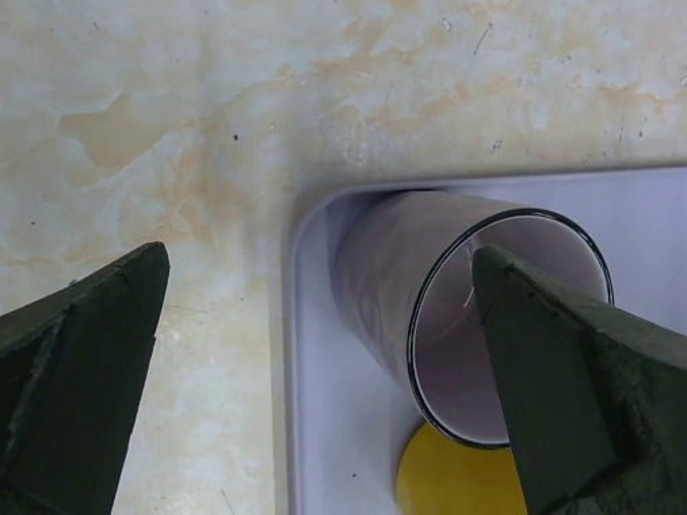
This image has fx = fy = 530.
Operator: Compute the distance along the gripper's forward axis from the finger tips to the tray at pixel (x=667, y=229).
Robot: The remaining forward travel before the fingers are even with the tray is 109 mm.
Operator: Compute the distance along the gripper's forward axis from the finger tips to the white cup.
Robot: The remaining forward travel before the fingers are even with the white cup is 23 mm.
Operator: In which lateral direction, left or right, does the tray sit relative to the gripper?
Robot: Relative to my fingers, the tray is on my right.
